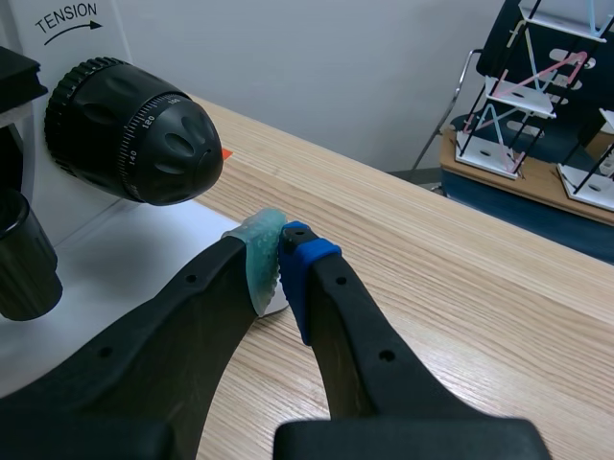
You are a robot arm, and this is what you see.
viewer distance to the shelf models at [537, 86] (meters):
0.866
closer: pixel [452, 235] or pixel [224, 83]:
pixel [452, 235]
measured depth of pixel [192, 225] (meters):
0.221
